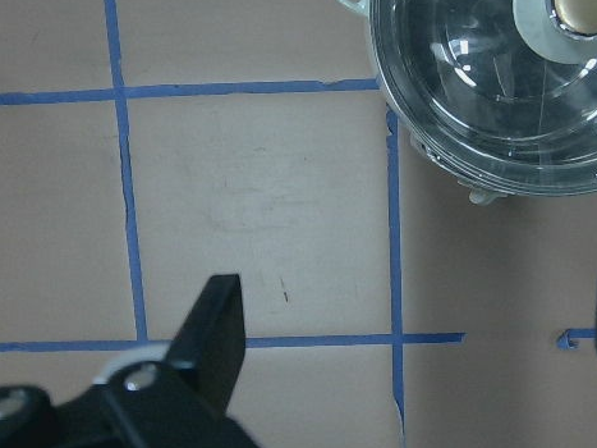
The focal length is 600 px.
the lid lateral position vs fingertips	right by 8.2 centimetres
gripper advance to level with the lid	17.8 centimetres
